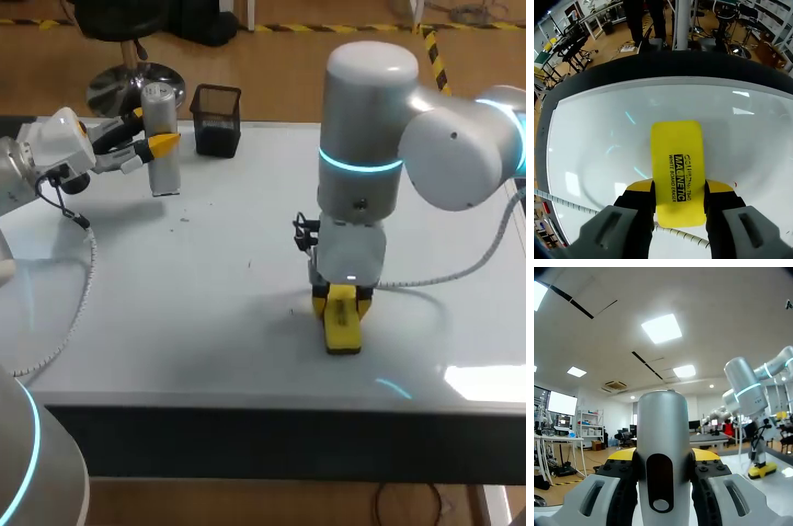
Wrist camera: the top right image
which farther the eraser at column 677, row 167 vs pixel column 663, row 73 = pixel column 663, row 73
depth to pixel column 649, row 154 (centimeters) = 13.2
depth of pixel column 670, row 202 (centimeters) = 8.4
pixel column 624, row 91 range from camera (centimeters) = 16.1
